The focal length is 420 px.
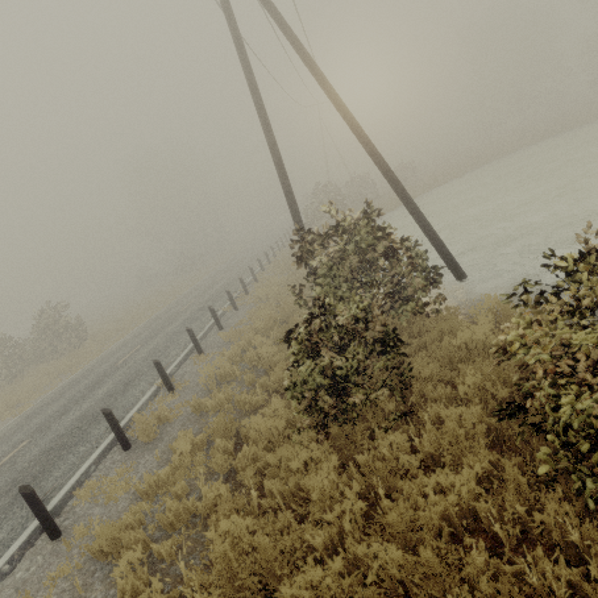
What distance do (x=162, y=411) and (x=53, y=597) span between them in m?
4.40

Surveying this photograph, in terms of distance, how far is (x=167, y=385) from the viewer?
11200mm

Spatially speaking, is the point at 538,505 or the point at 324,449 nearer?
the point at 538,505

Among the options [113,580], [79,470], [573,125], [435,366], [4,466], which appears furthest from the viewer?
[573,125]

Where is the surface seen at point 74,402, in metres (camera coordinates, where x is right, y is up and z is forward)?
(-7.49, -3.45, 13.28)

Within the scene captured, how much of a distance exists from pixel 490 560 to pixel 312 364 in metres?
3.00

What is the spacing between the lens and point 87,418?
1124 centimetres

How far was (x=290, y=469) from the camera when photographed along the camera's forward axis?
19.7 ft

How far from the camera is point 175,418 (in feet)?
30.9

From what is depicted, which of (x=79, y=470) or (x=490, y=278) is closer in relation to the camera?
(x=79, y=470)

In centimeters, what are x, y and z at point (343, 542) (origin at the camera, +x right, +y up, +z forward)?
(47, -266, 453)

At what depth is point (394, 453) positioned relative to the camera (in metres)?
5.48

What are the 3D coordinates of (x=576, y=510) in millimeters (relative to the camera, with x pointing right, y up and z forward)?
(2362, -1827, 3748)

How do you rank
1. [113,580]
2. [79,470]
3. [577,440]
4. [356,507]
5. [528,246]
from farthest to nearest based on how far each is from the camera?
[528,246] → [79,470] → [113,580] → [356,507] → [577,440]

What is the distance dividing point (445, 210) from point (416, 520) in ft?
72.6

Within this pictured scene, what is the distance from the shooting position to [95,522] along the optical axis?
21.2 feet

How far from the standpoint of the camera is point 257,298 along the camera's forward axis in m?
18.5

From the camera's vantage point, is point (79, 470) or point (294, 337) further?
point (79, 470)

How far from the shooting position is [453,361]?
729 centimetres
